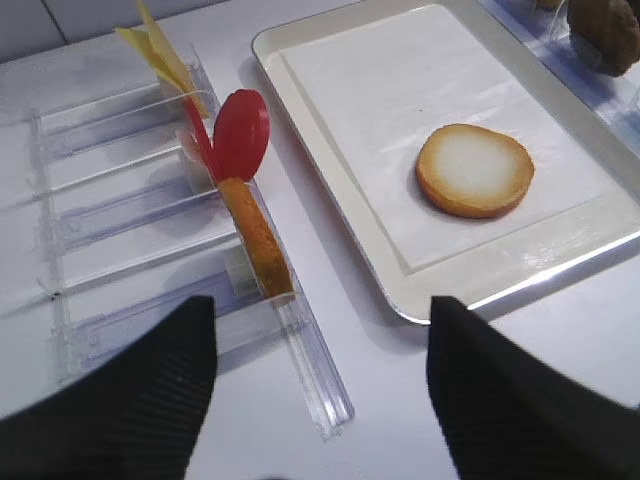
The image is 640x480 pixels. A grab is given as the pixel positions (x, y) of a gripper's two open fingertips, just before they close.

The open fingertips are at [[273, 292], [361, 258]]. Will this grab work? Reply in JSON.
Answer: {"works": false, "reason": "slips"}

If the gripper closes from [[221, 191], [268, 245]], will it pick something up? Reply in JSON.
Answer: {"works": false, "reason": "finger_hits_object"}

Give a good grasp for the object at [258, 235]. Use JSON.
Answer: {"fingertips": [[227, 254], [282, 227]]}

